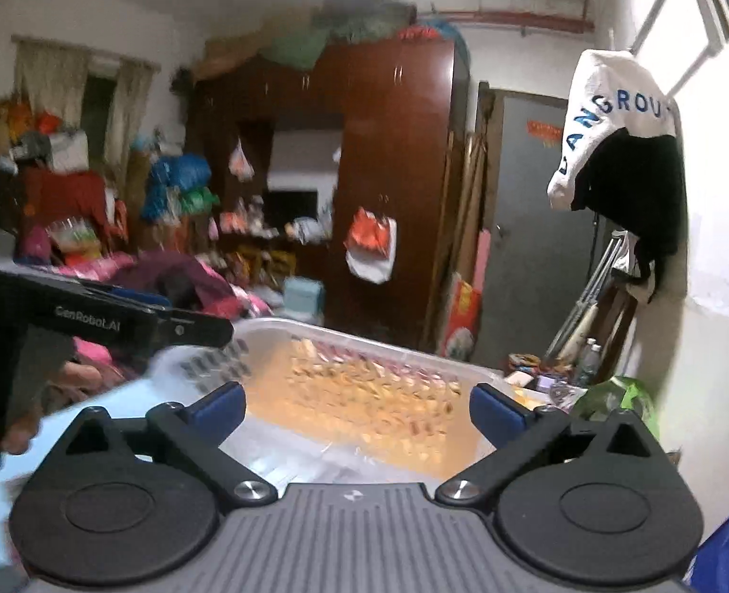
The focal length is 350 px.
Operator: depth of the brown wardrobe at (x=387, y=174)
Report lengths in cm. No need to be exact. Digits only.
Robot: 231
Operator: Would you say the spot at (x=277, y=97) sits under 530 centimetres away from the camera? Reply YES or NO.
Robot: YES
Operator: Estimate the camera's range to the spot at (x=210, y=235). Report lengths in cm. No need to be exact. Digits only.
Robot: 296
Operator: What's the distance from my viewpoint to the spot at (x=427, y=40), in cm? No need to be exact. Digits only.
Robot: 199
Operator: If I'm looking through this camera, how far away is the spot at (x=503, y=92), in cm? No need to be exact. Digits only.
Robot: 229
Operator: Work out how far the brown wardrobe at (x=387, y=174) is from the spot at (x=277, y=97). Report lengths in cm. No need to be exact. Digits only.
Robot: 124
